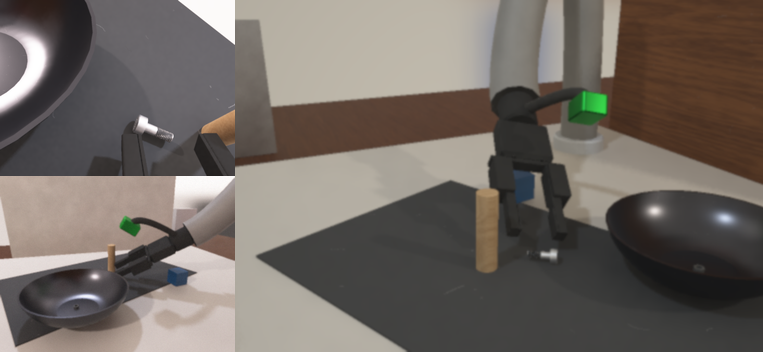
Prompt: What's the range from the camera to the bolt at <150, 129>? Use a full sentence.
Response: The bolt at <150, 129> appears at a camera distance of 137 mm.

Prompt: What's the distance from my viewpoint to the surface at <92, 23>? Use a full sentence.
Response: Measured from the camera, the surface at <92, 23> is 127 mm away.

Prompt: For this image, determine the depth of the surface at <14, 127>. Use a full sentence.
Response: The camera's distance to the surface at <14, 127> comes out to 106 mm.

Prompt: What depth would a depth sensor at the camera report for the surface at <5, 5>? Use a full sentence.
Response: The camera sees the surface at <5, 5> at a depth of 172 mm.

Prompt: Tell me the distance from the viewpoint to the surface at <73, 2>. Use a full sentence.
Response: From the viewpoint of this photo, the surface at <73, 2> is 152 mm away.

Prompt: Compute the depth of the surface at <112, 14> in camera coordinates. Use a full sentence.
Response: The image puts the surface at <112, 14> at a depth of 218 mm.

